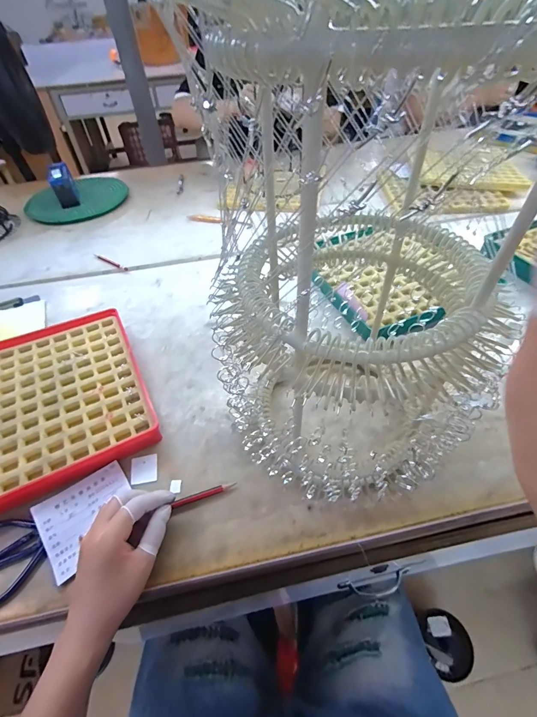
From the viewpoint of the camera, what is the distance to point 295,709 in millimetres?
402

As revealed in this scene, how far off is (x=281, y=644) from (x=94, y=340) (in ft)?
1.668

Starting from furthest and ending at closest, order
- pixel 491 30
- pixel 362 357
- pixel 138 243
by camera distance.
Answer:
pixel 138 243 > pixel 362 357 > pixel 491 30

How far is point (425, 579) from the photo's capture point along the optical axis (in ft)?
2.933

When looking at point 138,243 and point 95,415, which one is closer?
point 95,415

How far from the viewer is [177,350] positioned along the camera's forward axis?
1.768ft

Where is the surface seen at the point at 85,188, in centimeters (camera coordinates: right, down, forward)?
(-48.2, -44.6, 88.1)

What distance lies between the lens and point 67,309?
0.608 meters

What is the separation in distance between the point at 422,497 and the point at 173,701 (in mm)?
396

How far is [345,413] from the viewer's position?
435 millimetres

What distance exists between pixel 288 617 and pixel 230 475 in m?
0.243

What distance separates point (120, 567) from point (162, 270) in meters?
0.541

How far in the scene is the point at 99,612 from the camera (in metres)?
0.285

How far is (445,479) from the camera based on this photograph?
378 mm

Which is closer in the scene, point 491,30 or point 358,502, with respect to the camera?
point 491,30

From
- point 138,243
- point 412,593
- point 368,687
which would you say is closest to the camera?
point 368,687

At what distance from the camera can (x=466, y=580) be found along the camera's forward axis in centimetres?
85.9

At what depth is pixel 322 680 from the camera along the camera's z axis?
1.368ft

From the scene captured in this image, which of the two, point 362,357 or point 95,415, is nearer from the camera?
point 362,357

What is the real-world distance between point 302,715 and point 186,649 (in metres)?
0.162

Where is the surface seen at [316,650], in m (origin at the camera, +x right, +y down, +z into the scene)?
(0.063, 0.383, 0.440)

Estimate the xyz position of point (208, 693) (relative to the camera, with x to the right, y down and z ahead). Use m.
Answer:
(-0.075, 0.417, 0.417)

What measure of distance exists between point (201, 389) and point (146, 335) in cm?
16.1
